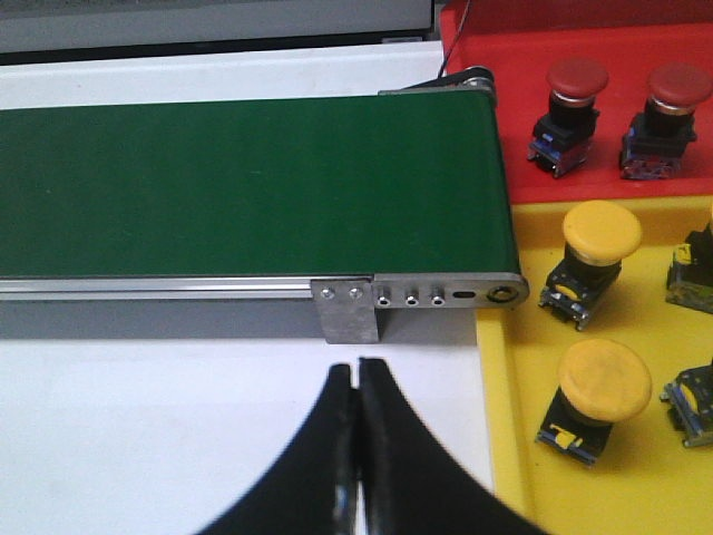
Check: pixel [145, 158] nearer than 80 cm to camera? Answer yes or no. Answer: Yes.
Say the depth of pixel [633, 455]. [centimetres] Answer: About 28.9 cm.
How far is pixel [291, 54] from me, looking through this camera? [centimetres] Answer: About 54.1 cm.
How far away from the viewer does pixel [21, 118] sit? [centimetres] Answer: About 39.7 cm.
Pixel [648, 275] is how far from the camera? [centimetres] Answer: About 35.3 cm.
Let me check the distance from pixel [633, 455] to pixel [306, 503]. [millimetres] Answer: About 280 mm.
